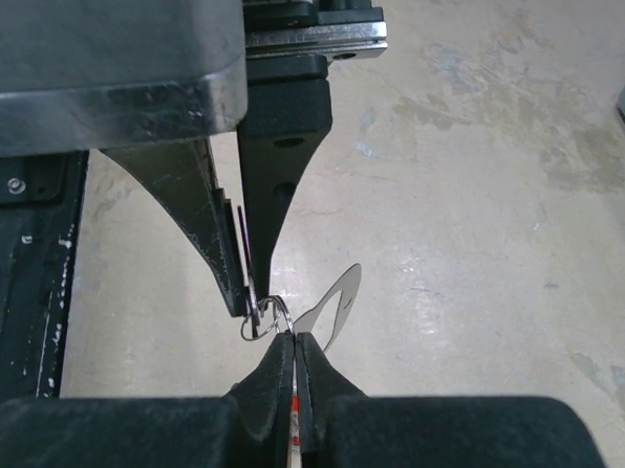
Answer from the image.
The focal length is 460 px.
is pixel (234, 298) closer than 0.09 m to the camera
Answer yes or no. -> No
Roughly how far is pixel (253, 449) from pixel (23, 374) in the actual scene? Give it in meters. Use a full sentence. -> Pixel (23, 374) lies at a distance from pixel (253, 449) of about 0.336 m.
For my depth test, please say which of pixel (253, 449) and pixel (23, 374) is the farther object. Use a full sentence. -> Comparing how far pixel (253, 449) and pixel (23, 374) are from the camera, the farther is pixel (23, 374).
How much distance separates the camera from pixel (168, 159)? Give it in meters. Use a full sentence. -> From the viewpoint of this photo, pixel (168, 159) is 0.117 m away.
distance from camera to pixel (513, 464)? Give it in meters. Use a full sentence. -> Pixel (513, 464) lies at roughly 0.030 m from the camera.
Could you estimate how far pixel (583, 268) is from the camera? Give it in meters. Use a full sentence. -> The range from the camera to pixel (583, 268) is 0.365 m.
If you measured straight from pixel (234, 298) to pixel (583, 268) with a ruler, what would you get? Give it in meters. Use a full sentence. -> A string stretched from pixel (234, 298) to pixel (583, 268) would measure 0.308 m.
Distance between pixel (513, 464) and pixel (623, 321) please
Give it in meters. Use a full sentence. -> The real-world distance between pixel (513, 464) and pixel (623, 321) is approximately 0.387 m.
